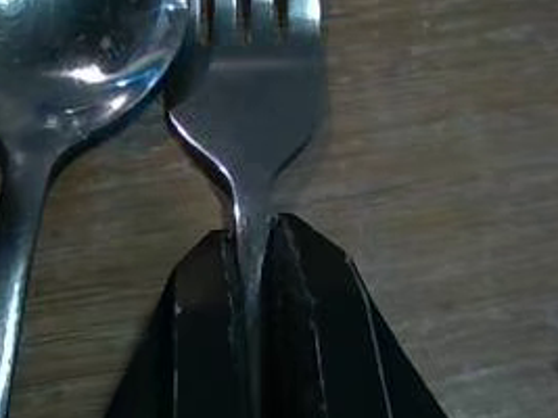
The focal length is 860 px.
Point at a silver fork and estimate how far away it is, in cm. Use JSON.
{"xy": [249, 88], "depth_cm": 11.2}
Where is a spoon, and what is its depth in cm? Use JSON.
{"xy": [59, 15], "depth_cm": 11.3}
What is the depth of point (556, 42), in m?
0.13
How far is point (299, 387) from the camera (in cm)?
7.6
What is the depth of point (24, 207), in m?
0.10
